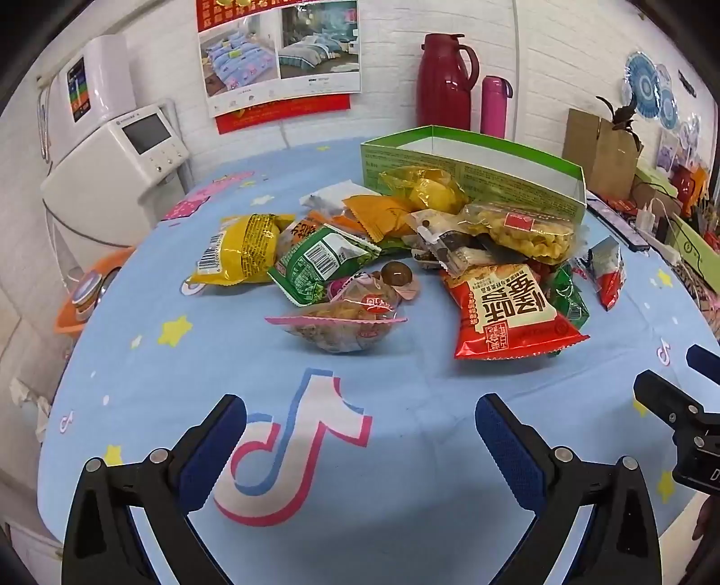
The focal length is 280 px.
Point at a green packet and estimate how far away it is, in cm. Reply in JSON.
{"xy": [328, 254], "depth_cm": 17.9}
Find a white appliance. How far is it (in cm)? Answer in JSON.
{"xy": [138, 191], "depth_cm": 43.4}
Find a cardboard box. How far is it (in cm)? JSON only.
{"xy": [486, 173], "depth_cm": 23.6}
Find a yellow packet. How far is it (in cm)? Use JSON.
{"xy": [241, 252], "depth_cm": 21.7}
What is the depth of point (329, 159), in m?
0.49
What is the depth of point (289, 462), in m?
0.13
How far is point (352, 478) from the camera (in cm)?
12.6
